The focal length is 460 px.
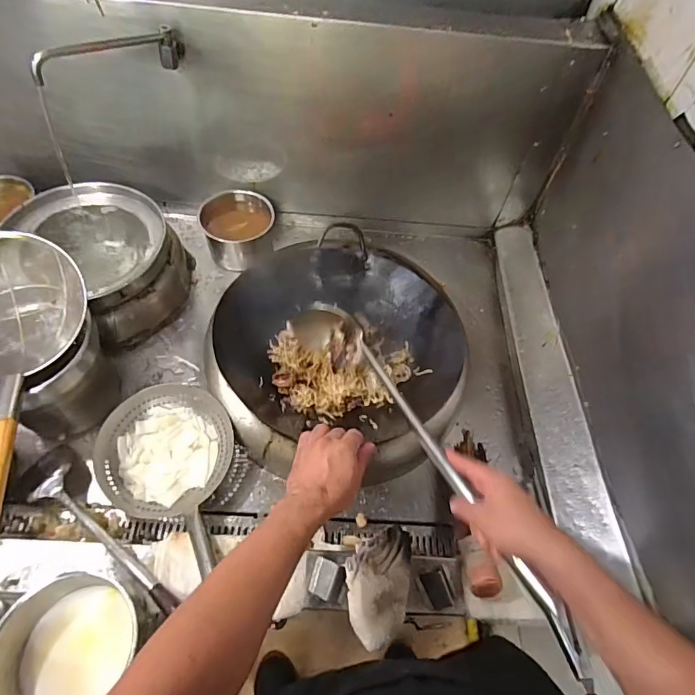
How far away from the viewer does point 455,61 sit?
874 mm

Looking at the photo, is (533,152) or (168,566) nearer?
(168,566)

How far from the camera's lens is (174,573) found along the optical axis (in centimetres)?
71.8

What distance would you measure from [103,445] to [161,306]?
1.063ft

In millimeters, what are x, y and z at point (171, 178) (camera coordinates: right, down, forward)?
(-453, -435, 1178)

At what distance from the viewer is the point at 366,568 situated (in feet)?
2.138

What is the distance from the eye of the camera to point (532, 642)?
3.580 ft

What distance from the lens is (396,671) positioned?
46.3cm

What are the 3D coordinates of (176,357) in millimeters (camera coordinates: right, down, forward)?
(-370, 22, 992)

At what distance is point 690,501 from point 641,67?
2.283 ft

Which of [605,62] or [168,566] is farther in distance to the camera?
[605,62]

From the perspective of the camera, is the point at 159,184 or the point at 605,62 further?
the point at 159,184

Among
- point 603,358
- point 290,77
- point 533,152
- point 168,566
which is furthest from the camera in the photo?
point 533,152

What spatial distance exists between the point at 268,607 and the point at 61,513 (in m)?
0.598

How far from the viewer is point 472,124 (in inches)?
39.39

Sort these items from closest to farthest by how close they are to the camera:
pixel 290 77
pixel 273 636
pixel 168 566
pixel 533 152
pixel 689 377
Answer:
pixel 689 377, pixel 168 566, pixel 290 77, pixel 533 152, pixel 273 636

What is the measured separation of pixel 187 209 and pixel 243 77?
411 mm

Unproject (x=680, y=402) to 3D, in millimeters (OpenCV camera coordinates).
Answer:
(463, 76, 636)

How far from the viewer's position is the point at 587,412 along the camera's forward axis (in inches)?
34.21

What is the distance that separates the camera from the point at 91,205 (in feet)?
3.263

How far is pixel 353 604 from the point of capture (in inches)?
26.70

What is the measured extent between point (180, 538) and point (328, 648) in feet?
2.902

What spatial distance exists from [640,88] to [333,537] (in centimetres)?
93.3
